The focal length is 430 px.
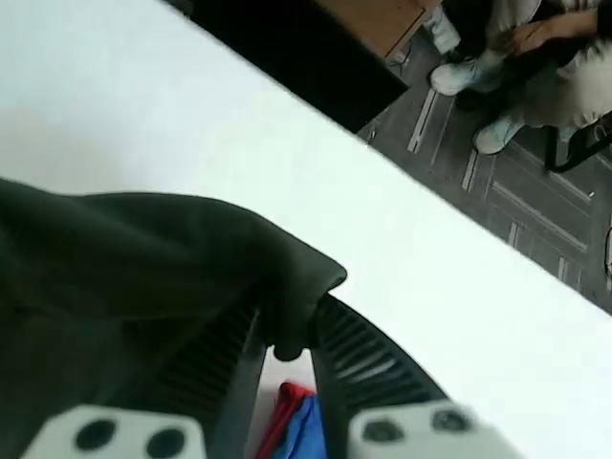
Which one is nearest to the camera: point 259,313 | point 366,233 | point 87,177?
point 259,313

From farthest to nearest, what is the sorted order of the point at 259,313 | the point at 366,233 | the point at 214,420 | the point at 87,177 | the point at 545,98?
the point at 545,98
the point at 366,233
the point at 87,177
the point at 259,313
the point at 214,420

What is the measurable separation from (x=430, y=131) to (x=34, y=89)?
1.269 meters

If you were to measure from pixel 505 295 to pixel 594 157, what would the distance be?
1.646 m

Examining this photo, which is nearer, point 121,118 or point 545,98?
point 121,118

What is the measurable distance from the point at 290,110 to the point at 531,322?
0.308 metres

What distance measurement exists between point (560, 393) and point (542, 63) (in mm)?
1196

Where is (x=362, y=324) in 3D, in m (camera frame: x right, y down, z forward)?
(0.012, 0.025, 0.113)

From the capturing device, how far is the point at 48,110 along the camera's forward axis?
30.9cm

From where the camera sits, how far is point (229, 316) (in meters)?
0.114

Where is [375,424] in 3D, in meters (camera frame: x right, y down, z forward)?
(0.011, 0.034, 0.077)

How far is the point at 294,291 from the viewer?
13.0cm

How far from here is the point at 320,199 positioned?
375 millimetres

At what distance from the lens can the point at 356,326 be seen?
0.369 feet

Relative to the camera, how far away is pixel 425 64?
4.932ft

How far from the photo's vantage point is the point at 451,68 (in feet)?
4.723

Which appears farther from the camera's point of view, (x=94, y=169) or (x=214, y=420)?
(x=94, y=169)

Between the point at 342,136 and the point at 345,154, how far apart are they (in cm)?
1.9

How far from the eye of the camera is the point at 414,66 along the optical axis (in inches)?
58.28

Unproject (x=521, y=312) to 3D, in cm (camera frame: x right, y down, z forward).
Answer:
(20.1, 8.0, 42.2)

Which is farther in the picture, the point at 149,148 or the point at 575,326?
the point at 575,326

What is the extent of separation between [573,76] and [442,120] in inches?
15.95

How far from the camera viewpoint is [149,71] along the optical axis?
1.145 ft
